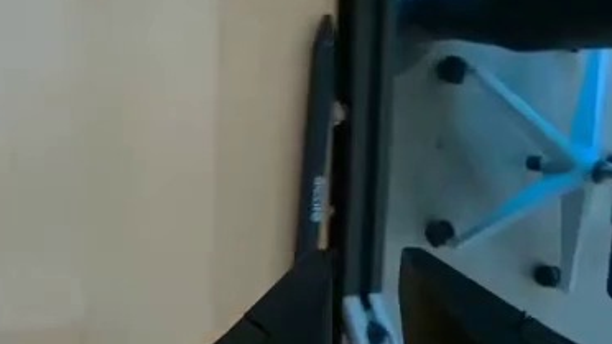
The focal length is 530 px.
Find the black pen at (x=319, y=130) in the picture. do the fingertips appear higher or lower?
Lower
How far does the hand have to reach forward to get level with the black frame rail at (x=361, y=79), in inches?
5.0
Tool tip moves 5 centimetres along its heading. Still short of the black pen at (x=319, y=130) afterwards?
Yes
